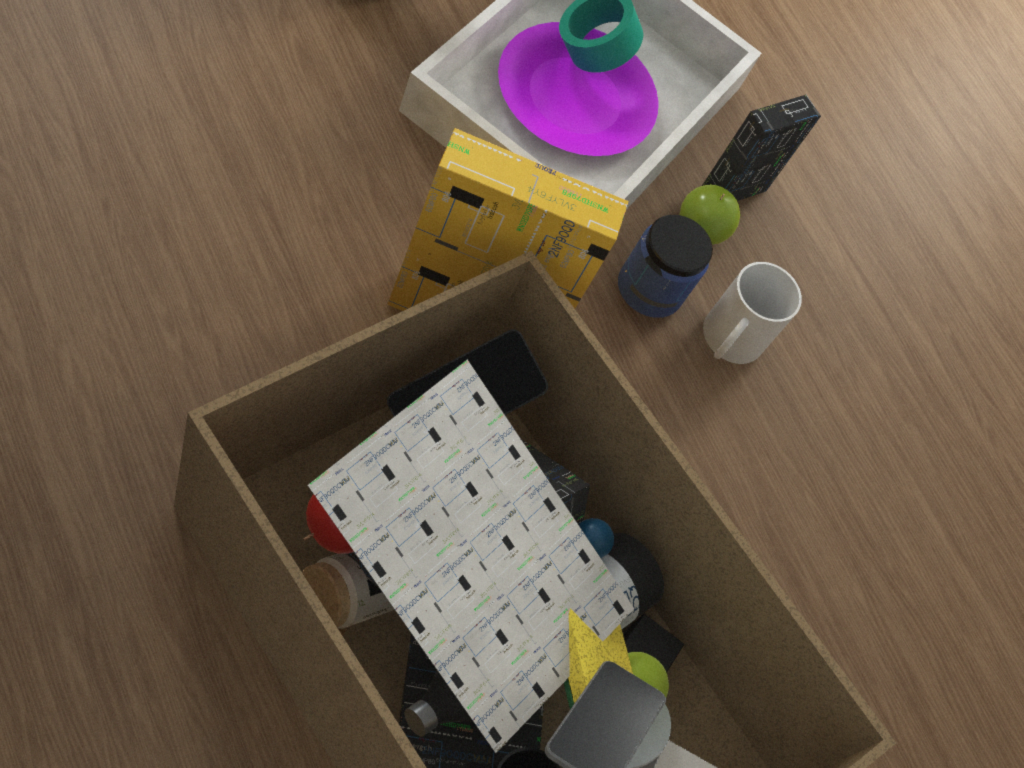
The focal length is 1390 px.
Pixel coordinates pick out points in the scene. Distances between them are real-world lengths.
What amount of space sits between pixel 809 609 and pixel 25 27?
3.789 ft

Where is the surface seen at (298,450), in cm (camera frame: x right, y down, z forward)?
(-23.1, 7.2, 150.2)

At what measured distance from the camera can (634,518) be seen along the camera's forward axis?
1485 mm

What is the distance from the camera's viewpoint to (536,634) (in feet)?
4.262

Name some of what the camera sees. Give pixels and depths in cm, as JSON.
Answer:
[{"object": "jar", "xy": [665, 266], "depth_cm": 162.8}]

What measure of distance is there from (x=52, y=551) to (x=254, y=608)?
0.709 ft

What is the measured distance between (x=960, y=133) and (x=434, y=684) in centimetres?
119.4

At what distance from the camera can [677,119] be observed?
188.0 centimetres

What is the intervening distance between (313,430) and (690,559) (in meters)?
0.419

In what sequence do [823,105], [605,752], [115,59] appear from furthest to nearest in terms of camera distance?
[823,105] → [115,59] → [605,752]

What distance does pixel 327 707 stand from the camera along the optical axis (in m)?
1.295

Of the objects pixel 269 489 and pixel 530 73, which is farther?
pixel 530 73

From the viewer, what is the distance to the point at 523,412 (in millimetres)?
1584

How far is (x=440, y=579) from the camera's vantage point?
1256 millimetres

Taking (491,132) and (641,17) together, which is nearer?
(491,132)

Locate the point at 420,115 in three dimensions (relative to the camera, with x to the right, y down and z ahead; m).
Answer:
(-0.115, -0.337, 1.743)

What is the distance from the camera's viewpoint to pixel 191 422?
1.259 metres

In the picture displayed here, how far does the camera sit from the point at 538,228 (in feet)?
4.684
